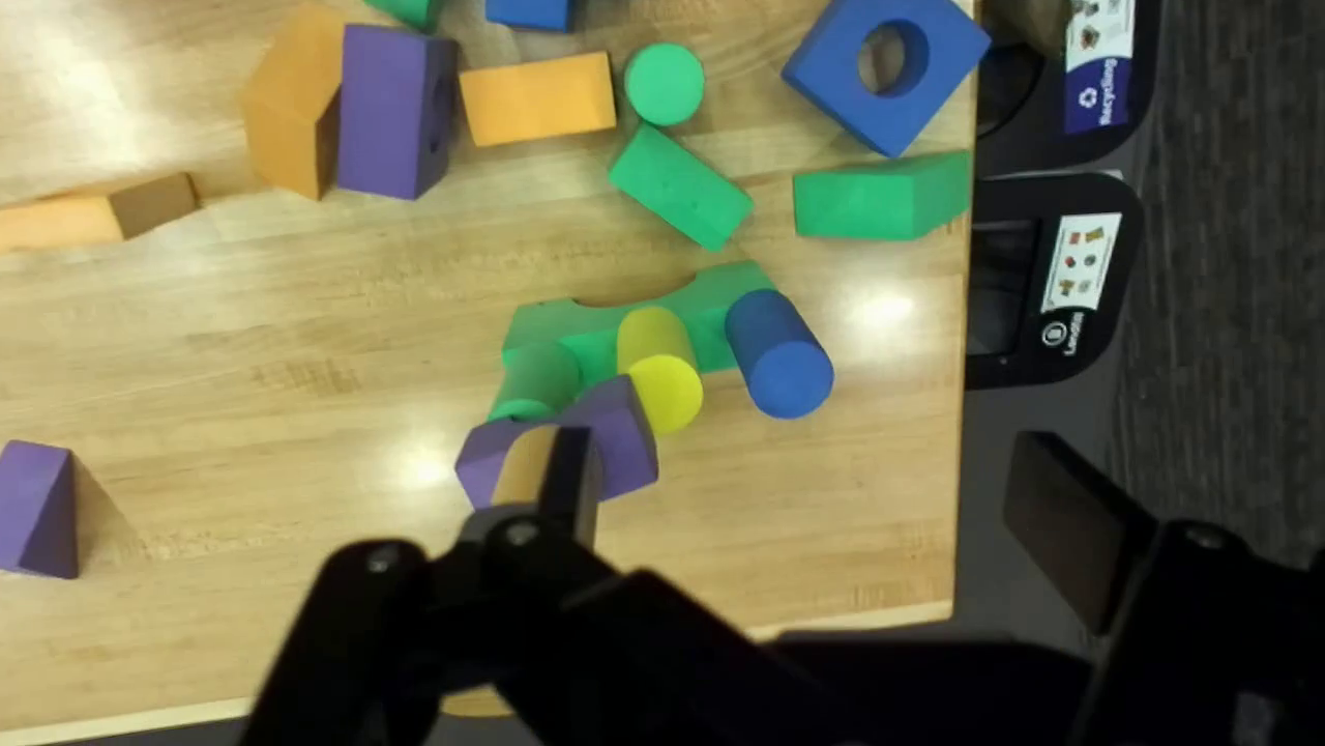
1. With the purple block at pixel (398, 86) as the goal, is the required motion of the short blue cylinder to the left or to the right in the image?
left
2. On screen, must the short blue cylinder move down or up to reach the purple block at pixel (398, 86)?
up
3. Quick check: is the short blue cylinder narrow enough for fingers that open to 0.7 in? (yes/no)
no
